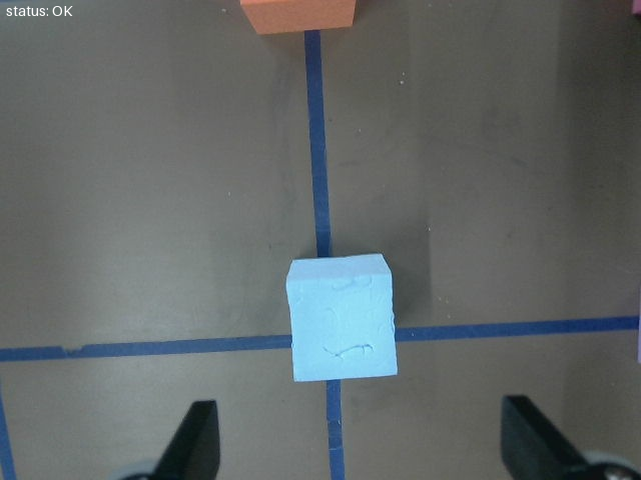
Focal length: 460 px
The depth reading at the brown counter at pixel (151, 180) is 12.1 inches.
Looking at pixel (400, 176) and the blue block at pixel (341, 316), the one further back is pixel (400, 176).
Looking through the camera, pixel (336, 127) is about 11.8 inches away.
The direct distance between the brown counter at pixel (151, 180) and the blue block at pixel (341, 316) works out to 6.1 inches.
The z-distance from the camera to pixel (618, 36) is 11.3 inches.
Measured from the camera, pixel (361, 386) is 13.0 inches away.
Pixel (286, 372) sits 12.9 inches from the camera.
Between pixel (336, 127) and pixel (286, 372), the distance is 6.8 inches.
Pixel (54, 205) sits 12.2 inches from the camera.
